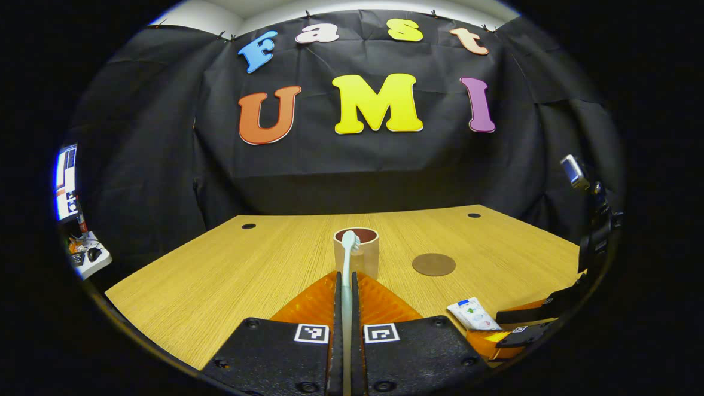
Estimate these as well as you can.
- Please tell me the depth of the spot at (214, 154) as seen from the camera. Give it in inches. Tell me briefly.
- The spot at (214, 154) sits 25.4 inches from the camera.
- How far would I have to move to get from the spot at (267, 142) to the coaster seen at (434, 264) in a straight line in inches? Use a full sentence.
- Measured point to point, the spot at (267, 142) and the coaster seen at (434, 264) are 28.3 inches apart.
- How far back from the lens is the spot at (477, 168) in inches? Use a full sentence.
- In this image, the depth of the spot at (477, 168) is roughly 26.4 inches.
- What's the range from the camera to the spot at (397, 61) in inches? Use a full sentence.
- The estimated depth of the spot at (397, 61) from the camera is 23.8 inches.
